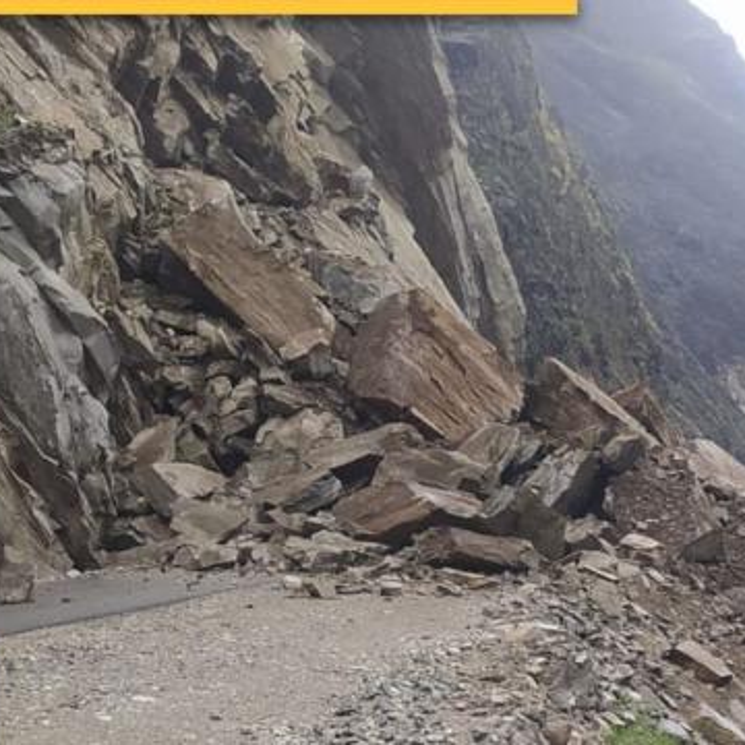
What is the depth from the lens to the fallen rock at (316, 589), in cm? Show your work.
Opposite edges: (300, 586), (336, 588)
True span parallel to the image plane ≈ 36.1 cm
Span in the image = √((336 − 300)² + (588 − 586)²) = 36 px
Focal length ≈ 1050 px
Depth = focal length × true span / span in the image = 1050 × 36.1 / 36 = 1052.9 cm
